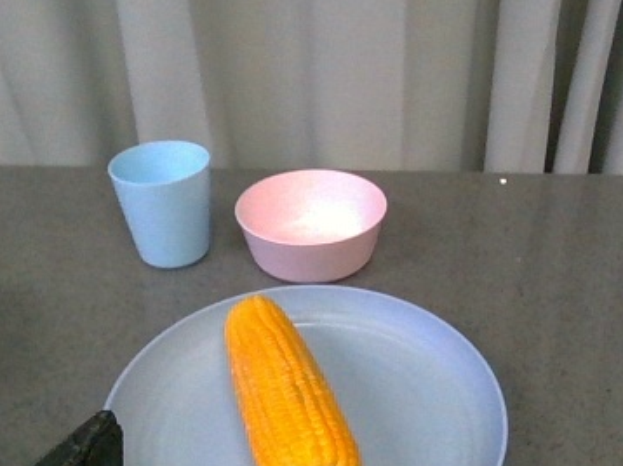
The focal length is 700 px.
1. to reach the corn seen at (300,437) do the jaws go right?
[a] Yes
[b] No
[b] No
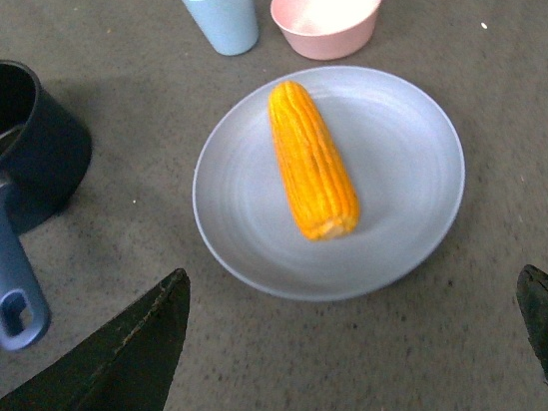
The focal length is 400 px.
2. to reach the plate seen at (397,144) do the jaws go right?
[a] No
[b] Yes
[b] Yes
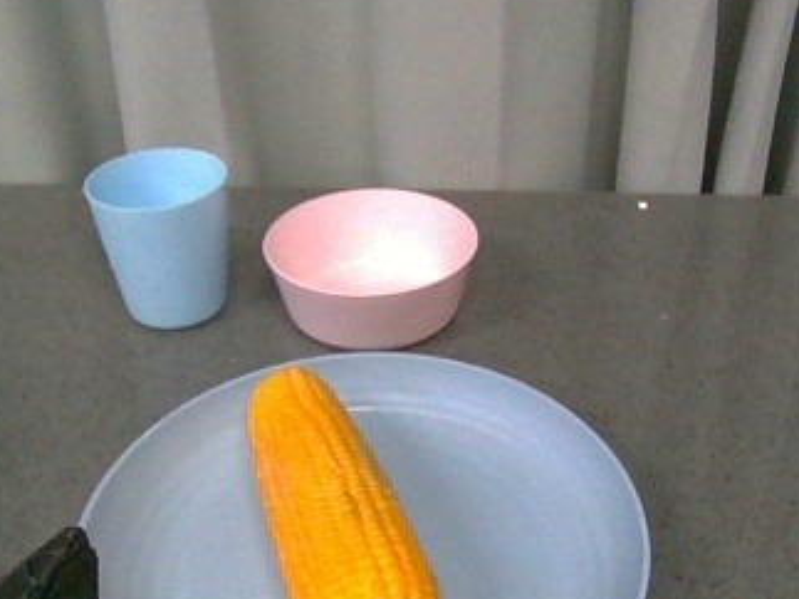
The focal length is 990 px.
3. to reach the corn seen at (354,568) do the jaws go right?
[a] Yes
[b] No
[b] No
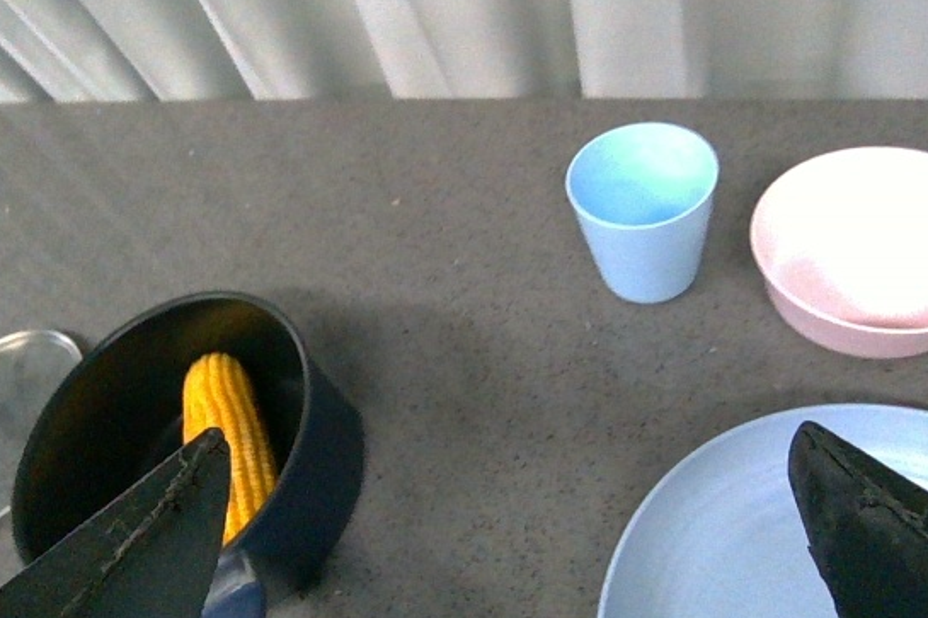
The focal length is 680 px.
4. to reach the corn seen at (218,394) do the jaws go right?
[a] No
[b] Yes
[a] No
